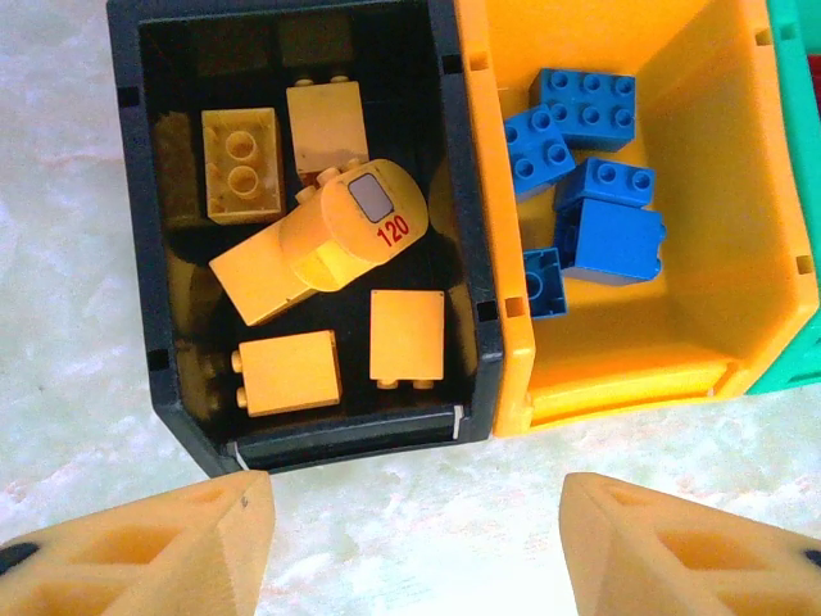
Operator: How would you describe where the blue bricks at <585, 109> is, relative to the fingers, on all three gripper axes, in inches?
Robot: right 3.1, then up 1.5, then forward 7.3
Operator: How would you describe where the black bin at <148, 257> is, relative to the fingers, on all three gripper axes, in inches?
Robot: left 3.6, then up 0.2, then forward 3.3
Operator: How far does the orange bin at <513, 321> sit from the gripper fingertips, in inches?
Robot: 3.6
Operator: The yellow bricks at <287, 372>, relative to the gripper: left side or right side?
Robot: left
Operator: Along the gripper's pointing direction, how far is the fingertip plane from the yellow bricks at <287, 372>, in inches?
Robot: 4.0
